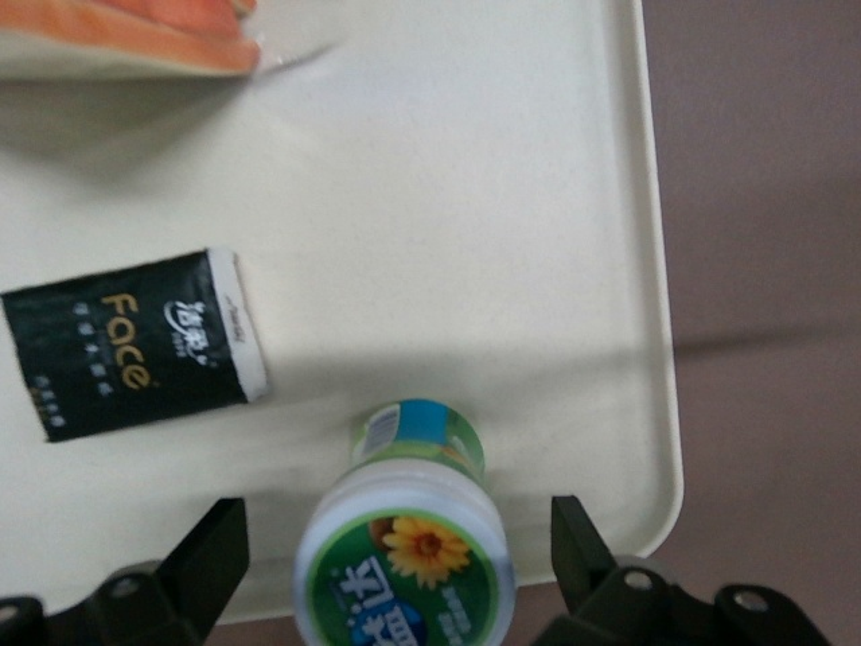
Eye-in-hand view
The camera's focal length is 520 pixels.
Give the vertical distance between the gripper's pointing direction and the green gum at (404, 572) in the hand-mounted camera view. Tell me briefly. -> I'd say 0.4 cm down.
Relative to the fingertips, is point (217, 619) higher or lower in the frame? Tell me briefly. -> In the frame, point (217, 619) appears lower than the fingertips.
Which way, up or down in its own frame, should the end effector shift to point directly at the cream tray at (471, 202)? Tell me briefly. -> It's up.
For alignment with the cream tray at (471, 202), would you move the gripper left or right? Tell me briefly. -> Right, that's it.
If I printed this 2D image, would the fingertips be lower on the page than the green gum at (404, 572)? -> No.
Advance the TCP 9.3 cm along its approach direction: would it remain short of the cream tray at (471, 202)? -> no
